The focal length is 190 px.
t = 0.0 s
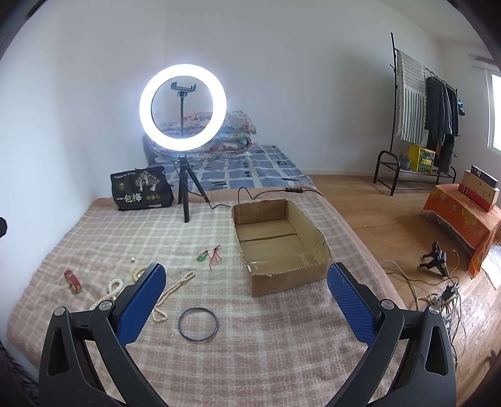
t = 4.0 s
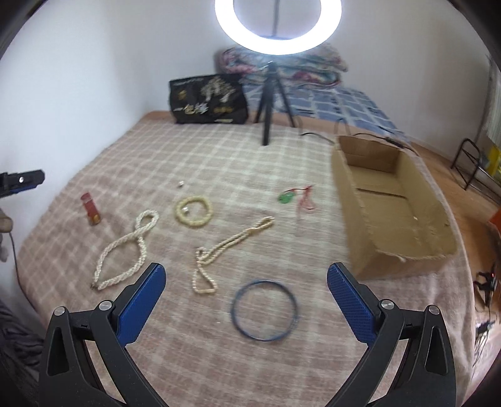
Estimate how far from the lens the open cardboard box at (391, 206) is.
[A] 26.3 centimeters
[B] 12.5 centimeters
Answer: [A]
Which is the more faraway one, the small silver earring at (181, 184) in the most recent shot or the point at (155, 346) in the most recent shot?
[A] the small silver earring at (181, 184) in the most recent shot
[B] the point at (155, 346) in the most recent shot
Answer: [A]
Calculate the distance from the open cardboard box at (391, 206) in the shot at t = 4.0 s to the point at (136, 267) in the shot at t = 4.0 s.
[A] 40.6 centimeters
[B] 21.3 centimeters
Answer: [A]
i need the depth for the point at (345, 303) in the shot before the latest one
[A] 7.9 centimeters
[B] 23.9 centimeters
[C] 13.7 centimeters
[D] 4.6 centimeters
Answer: [A]
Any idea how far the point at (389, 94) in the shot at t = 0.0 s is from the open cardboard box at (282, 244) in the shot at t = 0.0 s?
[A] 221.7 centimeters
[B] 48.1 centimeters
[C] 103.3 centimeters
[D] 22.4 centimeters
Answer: [A]
